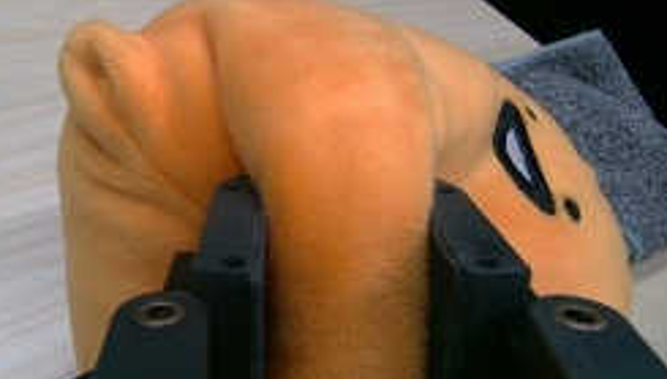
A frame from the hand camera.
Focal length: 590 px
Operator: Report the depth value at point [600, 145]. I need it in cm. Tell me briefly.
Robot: About 34.3 centimetres.
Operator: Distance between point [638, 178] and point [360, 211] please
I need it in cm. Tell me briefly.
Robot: Around 29.2 centimetres.
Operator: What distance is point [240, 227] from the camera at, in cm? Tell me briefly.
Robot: 8.4 centimetres.
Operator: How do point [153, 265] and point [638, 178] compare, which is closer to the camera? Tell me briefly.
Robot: Point [153, 265] is the nearer one.
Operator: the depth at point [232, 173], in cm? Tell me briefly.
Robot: Looks like 10.5 centimetres.
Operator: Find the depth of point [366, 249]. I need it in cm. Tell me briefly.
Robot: Looks like 8.7 centimetres.
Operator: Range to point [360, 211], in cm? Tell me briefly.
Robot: The camera is 8.8 centimetres from point [360, 211].
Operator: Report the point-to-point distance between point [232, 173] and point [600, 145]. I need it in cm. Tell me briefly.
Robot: Somewhere around 29.1 centimetres.
